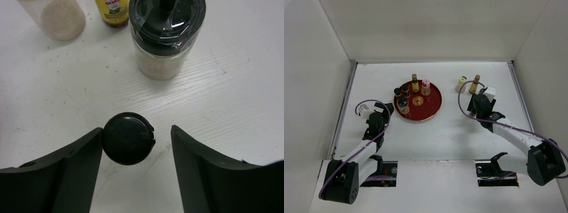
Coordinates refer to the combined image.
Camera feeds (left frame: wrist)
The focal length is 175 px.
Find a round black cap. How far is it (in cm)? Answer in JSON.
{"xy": [129, 138], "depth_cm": 13.1}
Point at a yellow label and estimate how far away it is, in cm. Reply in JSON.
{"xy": [112, 11], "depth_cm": 21.5}
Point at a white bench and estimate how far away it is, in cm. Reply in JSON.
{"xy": [230, 88], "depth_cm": 23.6}
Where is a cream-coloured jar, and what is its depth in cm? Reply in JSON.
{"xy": [55, 15], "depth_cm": 20.9}
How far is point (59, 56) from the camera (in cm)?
25.4
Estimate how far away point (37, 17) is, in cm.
20.7
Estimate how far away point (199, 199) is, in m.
0.076
